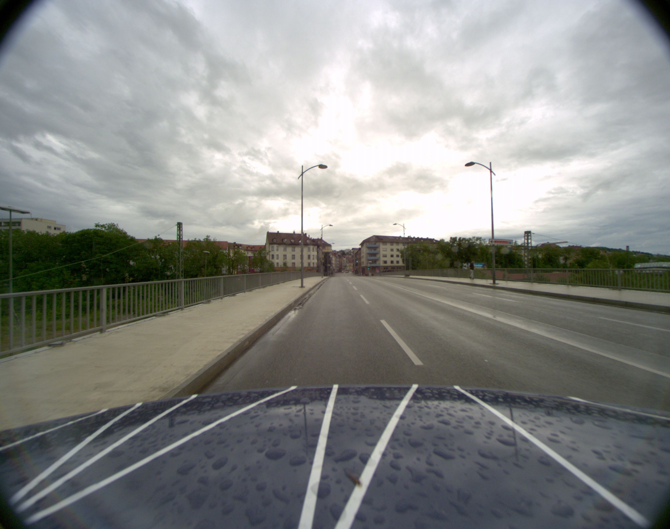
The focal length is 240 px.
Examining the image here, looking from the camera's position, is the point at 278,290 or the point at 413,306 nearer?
the point at 413,306

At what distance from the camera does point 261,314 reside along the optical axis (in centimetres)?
760

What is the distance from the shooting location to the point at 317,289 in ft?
57.7

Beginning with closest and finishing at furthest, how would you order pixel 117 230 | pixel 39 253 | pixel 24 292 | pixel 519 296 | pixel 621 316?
pixel 621 316, pixel 519 296, pixel 24 292, pixel 39 253, pixel 117 230

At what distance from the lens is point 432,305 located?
9.23 metres

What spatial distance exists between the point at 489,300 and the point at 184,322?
11.6 meters

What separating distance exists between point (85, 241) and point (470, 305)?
260 ft

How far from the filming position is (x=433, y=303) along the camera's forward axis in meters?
9.64

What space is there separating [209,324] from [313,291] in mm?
9698

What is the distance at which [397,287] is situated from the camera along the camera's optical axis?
16696 mm

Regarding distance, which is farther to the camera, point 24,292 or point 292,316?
point 24,292

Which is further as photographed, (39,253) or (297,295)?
(39,253)

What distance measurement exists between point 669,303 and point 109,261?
267 feet

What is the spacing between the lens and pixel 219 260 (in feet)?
210

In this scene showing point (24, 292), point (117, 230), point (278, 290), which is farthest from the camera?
point (117, 230)

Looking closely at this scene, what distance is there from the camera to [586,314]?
749 cm

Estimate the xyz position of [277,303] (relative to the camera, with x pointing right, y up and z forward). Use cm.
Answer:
(-247, -152, 987)

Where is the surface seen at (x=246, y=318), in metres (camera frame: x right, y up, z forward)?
(-2.70, -1.54, 7.06)

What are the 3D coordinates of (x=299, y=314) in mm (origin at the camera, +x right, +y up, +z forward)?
(-1318, -1684, 8328)

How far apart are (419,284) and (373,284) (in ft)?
12.5

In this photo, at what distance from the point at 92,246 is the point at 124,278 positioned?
10.0 metres

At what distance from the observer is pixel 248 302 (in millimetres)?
10108

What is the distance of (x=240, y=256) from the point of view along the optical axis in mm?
66480
